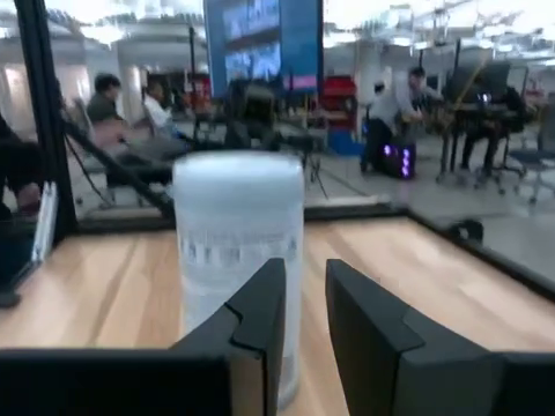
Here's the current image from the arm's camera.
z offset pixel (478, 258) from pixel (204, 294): 14 in
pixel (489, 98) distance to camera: 175 in
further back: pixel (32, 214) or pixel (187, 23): pixel (187, 23)
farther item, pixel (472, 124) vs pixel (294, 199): pixel (472, 124)
